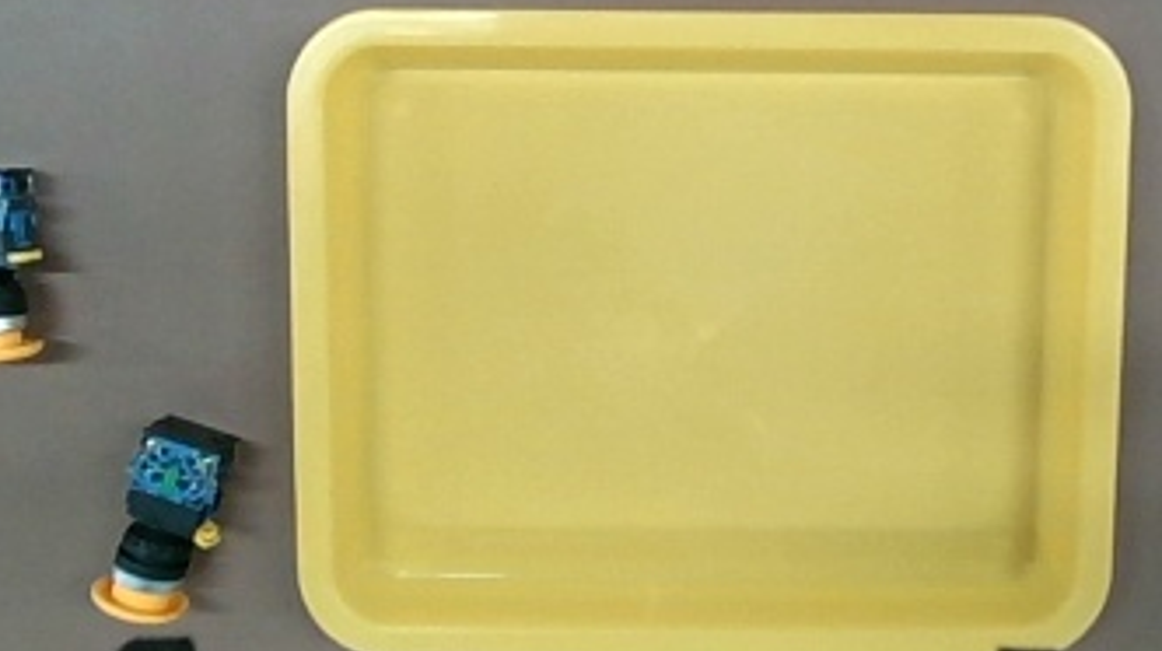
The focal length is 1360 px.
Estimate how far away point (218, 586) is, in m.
0.58
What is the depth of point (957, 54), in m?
0.54
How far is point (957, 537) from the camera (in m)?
0.58
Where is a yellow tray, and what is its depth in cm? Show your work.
Location: (712, 320)
Endpoints: (297, 332), (1119, 339)
Size in pixels = √((1119 − 297)² + (339 − 332)²) = 822 px
Real size ≈ 33.2 cm
Depth = focal length × real size / size in pixels = 1360 × 33.2 / 822 = 54.9 cm
